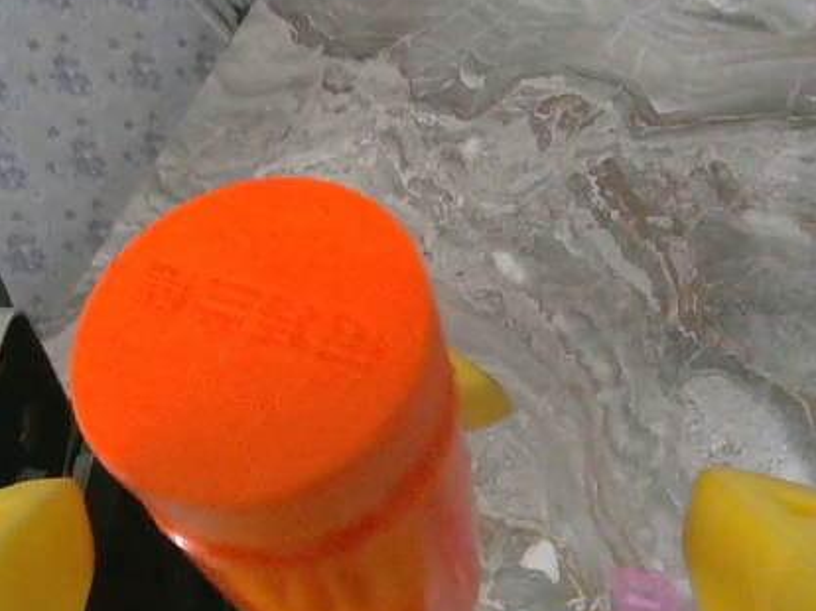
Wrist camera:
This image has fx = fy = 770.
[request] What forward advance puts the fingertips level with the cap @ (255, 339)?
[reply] 1.4 centimeters
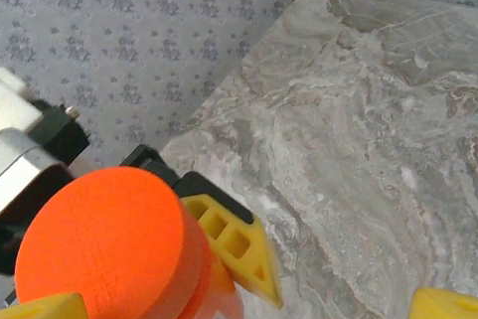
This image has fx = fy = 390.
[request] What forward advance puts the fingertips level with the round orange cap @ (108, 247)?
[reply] 1.3 centimeters
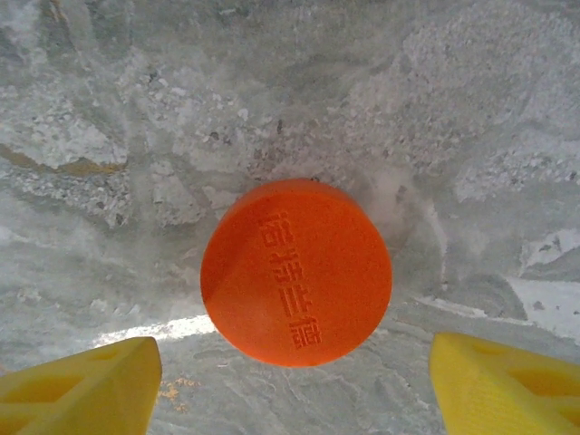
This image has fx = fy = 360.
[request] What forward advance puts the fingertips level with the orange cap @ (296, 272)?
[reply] 0.7 centimeters
